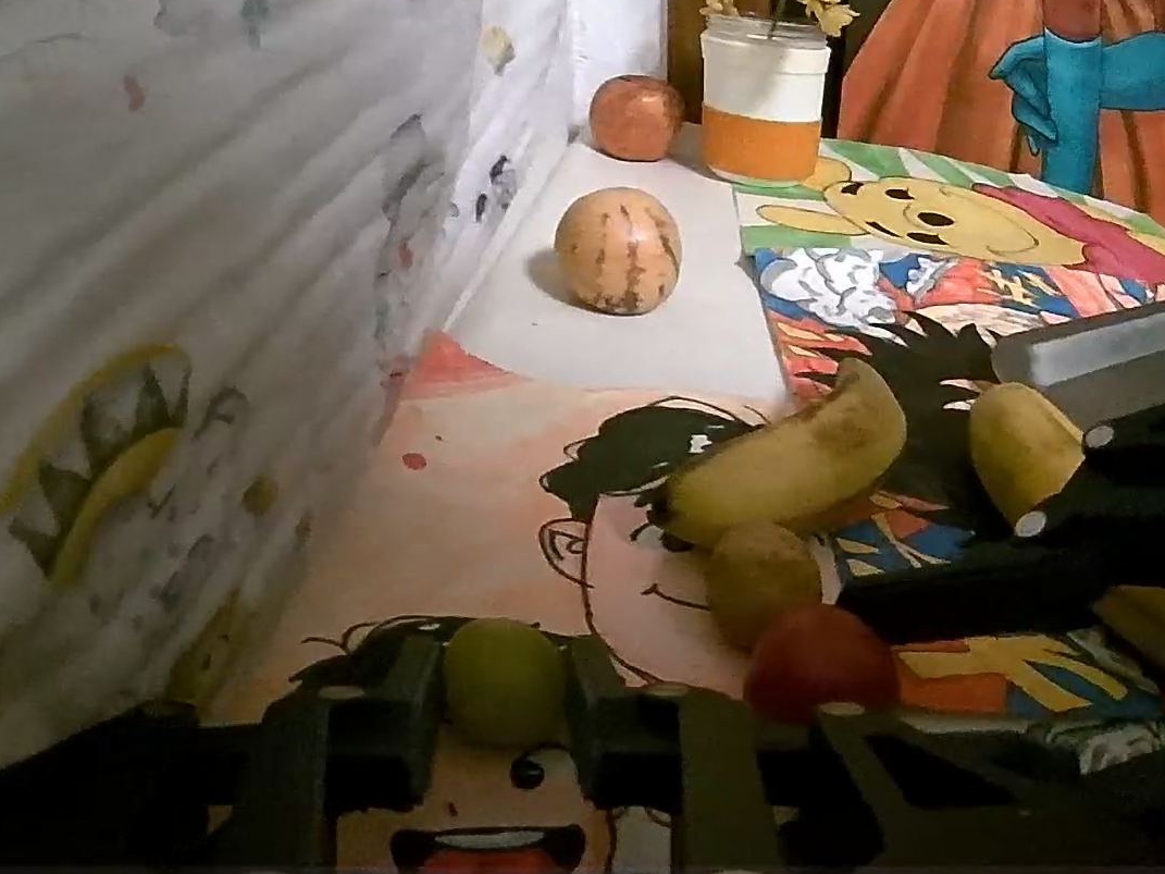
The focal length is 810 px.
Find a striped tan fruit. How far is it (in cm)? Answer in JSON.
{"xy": [620, 249], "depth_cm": 30.2}
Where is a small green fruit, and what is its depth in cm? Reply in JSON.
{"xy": [506, 676], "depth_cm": 14.8}
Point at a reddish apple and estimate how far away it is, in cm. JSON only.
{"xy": [636, 115], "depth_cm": 49.0}
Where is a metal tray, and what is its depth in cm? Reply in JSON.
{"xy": [1147, 351], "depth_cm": 28.3}
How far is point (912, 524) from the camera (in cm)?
21.1
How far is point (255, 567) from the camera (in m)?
0.13
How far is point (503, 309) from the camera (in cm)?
31.9
